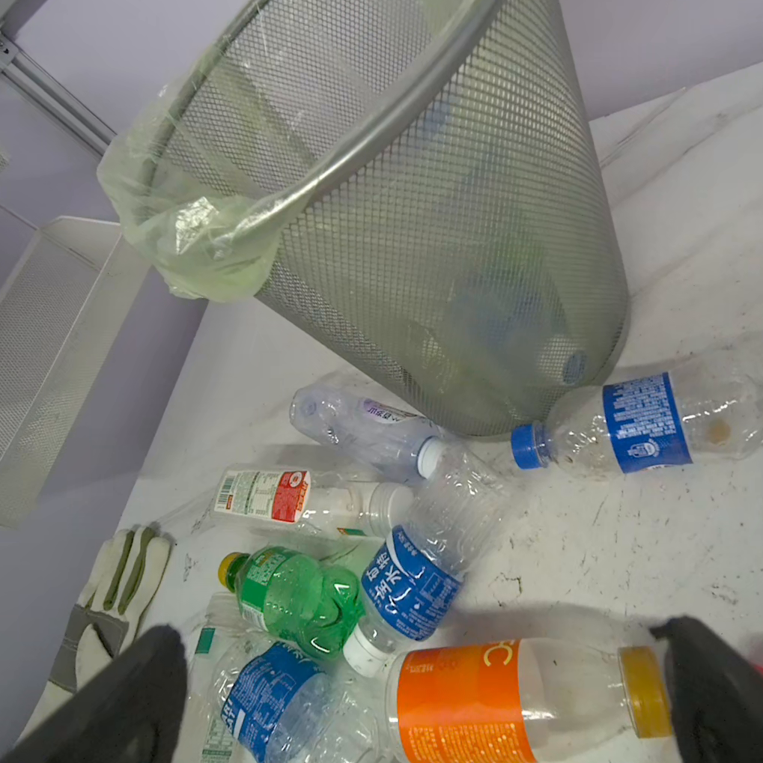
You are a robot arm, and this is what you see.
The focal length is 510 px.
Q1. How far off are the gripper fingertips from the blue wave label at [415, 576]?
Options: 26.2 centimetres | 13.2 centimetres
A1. 26.2 centimetres

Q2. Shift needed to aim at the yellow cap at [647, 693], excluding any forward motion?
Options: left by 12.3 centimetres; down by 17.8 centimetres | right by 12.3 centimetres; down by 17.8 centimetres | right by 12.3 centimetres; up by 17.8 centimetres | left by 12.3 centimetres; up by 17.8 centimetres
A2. right by 12.3 centimetres; down by 17.8 centimetres

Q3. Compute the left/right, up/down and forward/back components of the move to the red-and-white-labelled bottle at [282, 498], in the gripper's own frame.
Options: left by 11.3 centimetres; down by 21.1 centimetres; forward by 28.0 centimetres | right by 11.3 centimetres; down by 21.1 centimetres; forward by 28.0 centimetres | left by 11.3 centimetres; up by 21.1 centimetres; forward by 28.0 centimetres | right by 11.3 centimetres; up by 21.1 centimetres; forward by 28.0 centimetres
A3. left by 11.3 centimetres; down by 21.1 centimetres; forward by 28.0 centimetres

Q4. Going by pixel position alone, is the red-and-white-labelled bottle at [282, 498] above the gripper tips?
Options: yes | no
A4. yes

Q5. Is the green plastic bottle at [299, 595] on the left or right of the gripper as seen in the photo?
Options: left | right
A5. left

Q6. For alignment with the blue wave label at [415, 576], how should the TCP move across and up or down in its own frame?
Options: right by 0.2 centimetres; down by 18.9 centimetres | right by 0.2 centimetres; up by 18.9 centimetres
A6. right by 0.2 centimetres; down by 18.9 centimetres

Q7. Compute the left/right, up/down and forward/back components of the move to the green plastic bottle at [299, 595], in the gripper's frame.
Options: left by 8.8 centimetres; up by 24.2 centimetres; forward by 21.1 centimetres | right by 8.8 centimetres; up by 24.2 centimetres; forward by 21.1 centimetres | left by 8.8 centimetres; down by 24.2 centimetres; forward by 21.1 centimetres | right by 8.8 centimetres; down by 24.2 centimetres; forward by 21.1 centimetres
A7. left by 8.8 centimetres; down by 24.2 centimetres; forward by 21.1 centimetres

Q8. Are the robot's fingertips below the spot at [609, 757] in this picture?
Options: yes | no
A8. no

